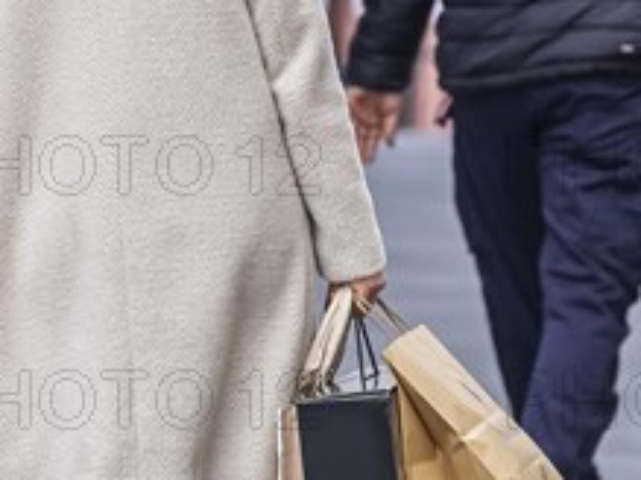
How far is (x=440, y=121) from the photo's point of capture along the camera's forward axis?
15.4 m

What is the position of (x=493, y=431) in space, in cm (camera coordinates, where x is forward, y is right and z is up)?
(1008, 21, -24)

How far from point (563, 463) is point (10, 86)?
4847mm

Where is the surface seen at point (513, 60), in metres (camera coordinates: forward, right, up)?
(14.79, 0.35, 0.33)

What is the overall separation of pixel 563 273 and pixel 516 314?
0.44 meters

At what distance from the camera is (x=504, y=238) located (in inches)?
598

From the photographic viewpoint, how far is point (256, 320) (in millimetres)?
10226

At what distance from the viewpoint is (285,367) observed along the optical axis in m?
10.2

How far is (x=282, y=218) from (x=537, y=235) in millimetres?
5039

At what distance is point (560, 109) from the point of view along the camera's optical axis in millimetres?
14796

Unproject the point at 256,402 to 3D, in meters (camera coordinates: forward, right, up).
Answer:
(10.22, -0.08, -0.20)

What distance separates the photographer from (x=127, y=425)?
32.8ft

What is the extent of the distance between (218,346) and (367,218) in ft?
0.95

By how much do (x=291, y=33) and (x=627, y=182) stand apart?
4.75 meters

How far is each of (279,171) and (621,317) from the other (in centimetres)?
497

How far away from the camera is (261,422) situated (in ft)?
33.5

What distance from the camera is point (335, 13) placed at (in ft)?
155

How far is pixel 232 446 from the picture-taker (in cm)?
1017
